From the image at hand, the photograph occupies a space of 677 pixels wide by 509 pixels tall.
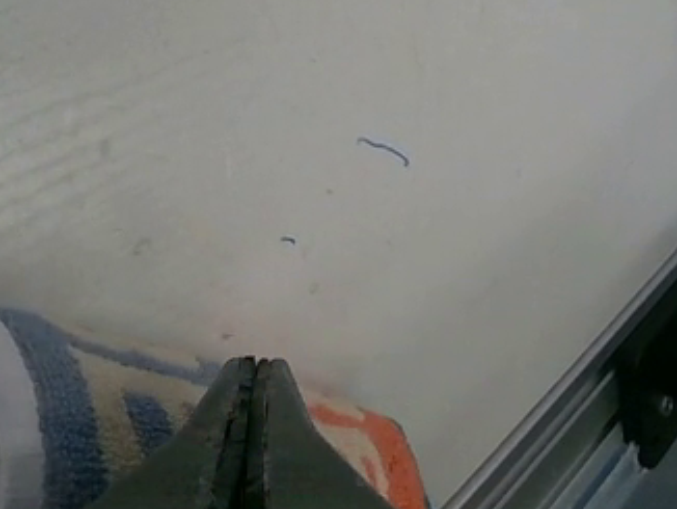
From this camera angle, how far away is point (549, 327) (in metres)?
0.331

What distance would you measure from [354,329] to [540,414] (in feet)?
0.396

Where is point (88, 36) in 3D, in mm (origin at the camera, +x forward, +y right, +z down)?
(172, -54, -47)

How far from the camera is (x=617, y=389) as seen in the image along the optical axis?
1.233 feet

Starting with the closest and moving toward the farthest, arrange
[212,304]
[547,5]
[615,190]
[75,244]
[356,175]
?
[75,244]
[212,304]
[356,175]
[547,5]
[615,190]

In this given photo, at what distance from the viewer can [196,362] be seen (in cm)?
20.3

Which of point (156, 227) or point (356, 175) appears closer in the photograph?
point (156, 227)

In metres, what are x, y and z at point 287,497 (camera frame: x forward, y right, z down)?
(0.084, -0.005, 0.025)

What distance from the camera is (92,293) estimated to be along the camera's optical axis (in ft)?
0.599

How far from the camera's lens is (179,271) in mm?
199

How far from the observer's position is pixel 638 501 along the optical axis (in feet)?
1.327

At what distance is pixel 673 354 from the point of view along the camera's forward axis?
385 millimetres

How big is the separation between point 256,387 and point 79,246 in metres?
0.073

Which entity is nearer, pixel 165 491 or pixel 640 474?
pixel 165 491

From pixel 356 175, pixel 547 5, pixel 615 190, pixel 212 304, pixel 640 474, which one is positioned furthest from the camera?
pixel 640 474

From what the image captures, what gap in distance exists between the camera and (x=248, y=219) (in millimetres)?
212

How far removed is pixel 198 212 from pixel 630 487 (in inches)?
11.41

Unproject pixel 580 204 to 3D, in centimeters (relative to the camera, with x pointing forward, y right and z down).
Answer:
(33.2, 9.8, -2.0)

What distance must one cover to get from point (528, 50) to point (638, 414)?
0.602ft

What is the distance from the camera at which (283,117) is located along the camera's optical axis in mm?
214

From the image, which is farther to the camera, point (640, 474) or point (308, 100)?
point (640, 474)

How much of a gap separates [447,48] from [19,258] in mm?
151

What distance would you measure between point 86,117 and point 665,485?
0.369 m
